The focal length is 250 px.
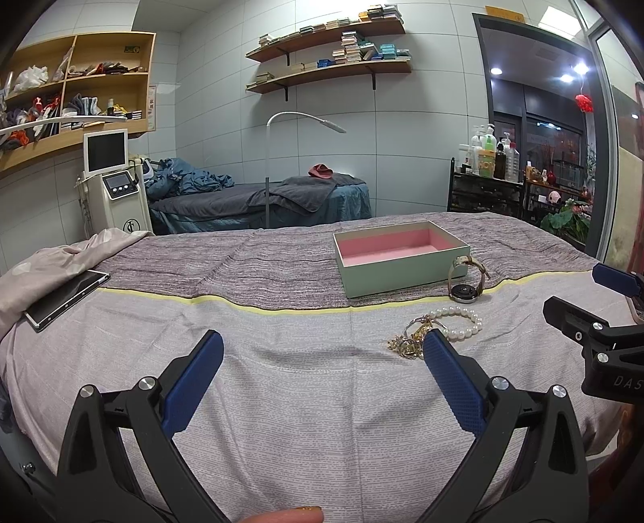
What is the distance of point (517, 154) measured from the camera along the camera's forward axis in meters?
0.73

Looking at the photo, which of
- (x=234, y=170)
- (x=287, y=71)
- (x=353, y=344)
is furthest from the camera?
(x=234, y=170)

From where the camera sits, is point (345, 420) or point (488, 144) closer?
point (345, 420)

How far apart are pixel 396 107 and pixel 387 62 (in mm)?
304

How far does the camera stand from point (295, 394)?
0.19 metres

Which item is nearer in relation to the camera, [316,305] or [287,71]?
[316,305]

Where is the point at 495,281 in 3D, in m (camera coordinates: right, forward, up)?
(0.262, 0.306, -0.032)

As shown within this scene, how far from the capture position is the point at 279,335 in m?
0.27

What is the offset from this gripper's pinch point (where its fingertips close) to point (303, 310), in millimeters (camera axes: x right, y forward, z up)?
(-24, 192, -32)

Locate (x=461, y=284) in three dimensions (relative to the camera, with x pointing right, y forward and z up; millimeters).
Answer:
(198, 309, -35)

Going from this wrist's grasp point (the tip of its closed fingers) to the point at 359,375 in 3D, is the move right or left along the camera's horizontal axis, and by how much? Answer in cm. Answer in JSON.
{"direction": "right", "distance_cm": 3.5}

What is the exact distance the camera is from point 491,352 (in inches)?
7.35

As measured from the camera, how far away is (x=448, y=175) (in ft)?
4.26

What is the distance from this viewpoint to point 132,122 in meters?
1.13

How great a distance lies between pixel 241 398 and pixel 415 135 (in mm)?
1555

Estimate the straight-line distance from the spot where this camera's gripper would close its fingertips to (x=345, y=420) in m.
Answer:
0.10

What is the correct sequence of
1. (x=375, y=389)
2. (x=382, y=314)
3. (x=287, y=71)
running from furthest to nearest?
(x=287, y=71)
(x=382, y=314)
(x=375, y=389)

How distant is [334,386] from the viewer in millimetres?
198

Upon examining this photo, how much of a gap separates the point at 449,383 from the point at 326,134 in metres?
1.73

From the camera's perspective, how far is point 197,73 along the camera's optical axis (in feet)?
5.97

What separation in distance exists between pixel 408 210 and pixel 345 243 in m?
1.20

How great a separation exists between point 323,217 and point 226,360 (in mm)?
909

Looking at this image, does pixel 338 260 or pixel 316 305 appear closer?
pixel 316 305

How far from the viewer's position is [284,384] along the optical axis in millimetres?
201

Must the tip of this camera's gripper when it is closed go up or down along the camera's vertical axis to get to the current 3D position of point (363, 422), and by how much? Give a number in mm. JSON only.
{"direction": "down", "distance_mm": 89}

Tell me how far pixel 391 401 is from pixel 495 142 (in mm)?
1209

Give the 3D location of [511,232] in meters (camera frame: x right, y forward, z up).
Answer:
(0.481, 0.488, 0.069)
